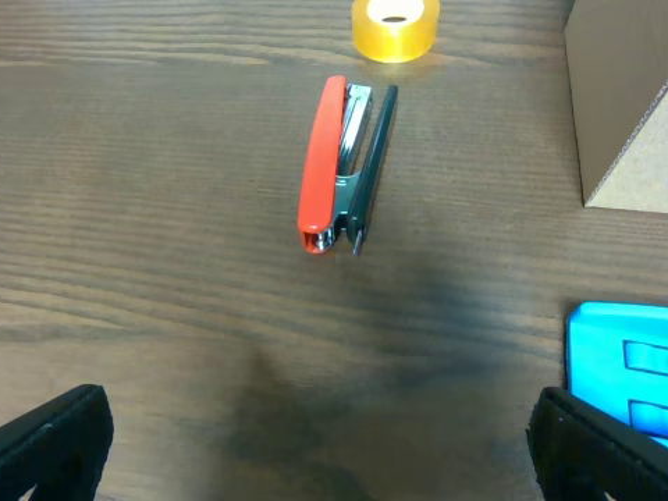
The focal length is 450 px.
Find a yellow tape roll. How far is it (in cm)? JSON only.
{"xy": [394, 22], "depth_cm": 25.7}
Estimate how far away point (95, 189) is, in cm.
24.8
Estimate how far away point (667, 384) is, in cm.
15.7
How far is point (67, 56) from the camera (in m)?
0.313
